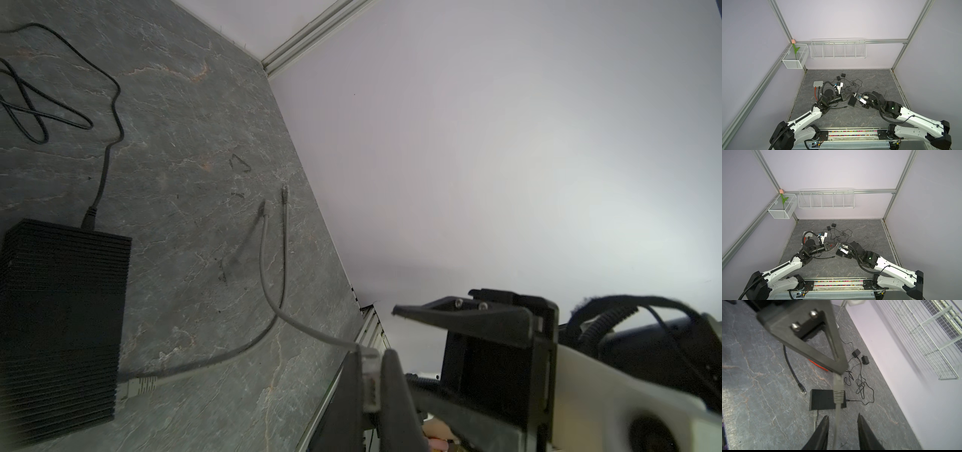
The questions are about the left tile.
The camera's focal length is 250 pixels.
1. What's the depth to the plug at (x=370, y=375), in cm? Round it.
I'd say 8 cm.
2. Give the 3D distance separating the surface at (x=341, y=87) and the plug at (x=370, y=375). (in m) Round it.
About 0.75 m apart.
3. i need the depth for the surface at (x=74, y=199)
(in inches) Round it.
The depth is 9 in.
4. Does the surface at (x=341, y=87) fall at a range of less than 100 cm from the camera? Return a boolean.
True
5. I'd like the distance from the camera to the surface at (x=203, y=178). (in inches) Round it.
Somewhere near 15 in.
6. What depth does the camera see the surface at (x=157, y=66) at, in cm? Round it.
Somewhere near 37 cm.
